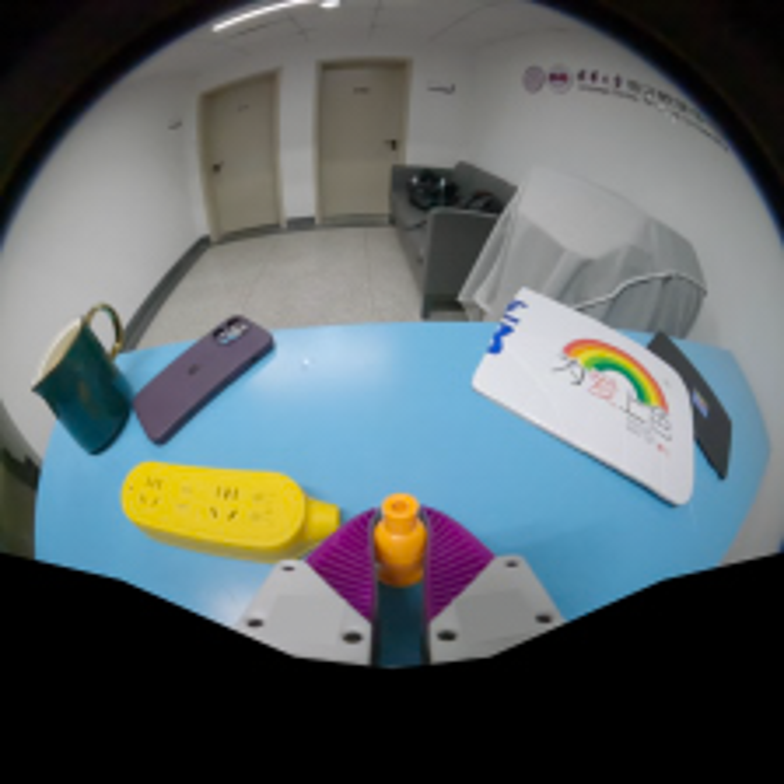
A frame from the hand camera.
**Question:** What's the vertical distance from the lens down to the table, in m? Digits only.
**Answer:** 0.206

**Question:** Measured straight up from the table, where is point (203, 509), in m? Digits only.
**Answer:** 0.033

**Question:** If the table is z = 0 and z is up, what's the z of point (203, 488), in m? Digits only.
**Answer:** 0.032

